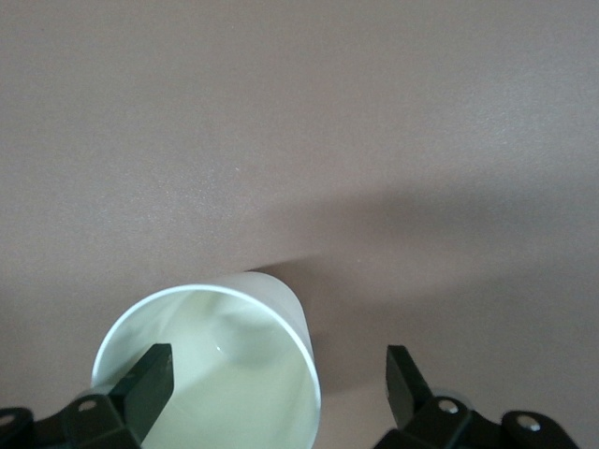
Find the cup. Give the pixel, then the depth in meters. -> (211,374), 0.183 m
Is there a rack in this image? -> no
